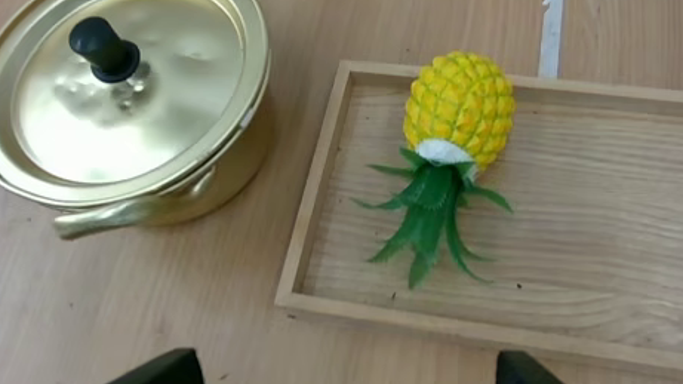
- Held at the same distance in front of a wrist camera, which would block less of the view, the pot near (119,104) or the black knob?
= the black knob
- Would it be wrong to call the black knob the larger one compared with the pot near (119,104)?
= yes
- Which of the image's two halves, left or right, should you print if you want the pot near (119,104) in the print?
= left
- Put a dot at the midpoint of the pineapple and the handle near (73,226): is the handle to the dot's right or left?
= left
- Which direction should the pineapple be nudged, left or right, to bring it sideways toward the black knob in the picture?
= left
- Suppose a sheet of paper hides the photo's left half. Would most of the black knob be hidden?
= yes
